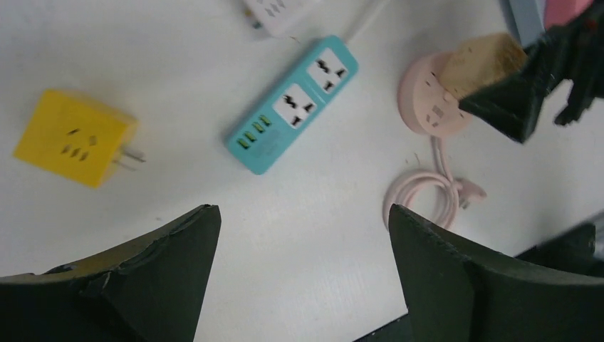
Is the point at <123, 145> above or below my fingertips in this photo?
above

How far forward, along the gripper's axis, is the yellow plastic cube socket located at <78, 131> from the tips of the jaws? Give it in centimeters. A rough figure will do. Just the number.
9

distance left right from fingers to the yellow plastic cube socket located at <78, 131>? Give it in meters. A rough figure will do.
left: 0.17

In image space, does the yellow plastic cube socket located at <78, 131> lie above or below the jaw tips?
above

